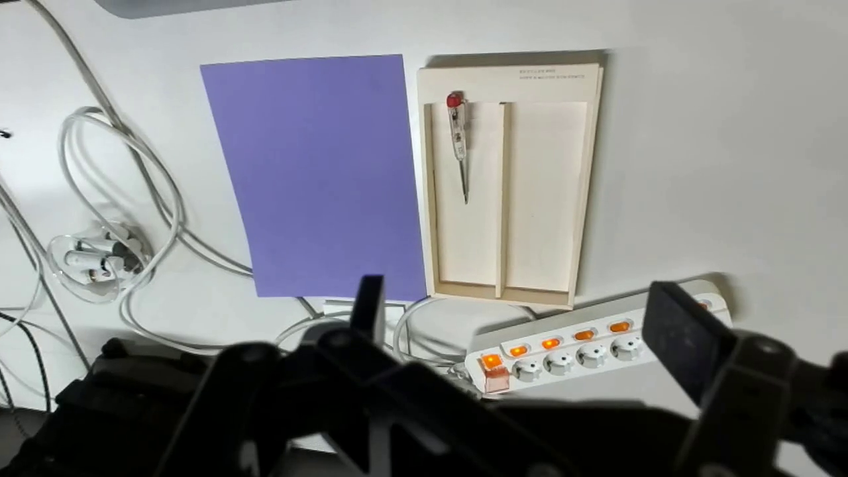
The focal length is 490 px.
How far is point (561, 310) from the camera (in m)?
0.648
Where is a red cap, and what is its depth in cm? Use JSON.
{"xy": [454, 98], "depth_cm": 51.8}
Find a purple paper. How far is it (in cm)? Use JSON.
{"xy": [310, 113], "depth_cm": 58.8}
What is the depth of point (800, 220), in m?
0.532
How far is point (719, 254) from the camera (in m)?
0.569
